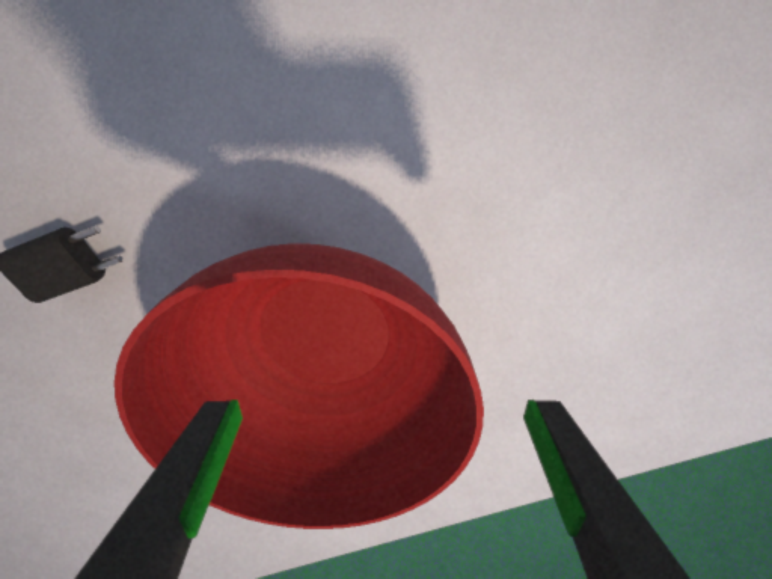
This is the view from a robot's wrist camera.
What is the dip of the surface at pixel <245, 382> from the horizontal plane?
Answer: 44 degrees.
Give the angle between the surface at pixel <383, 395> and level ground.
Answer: 41 degrees.
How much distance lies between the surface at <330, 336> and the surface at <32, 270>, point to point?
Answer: 171 millimetres.
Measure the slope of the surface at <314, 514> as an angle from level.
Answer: 89 degrees.
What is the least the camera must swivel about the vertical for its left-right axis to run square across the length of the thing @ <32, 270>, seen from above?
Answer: 70 degrees.
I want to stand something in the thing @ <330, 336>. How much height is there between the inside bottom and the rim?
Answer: 76 millimetres.
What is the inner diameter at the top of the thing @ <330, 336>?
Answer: 168 millimetres.
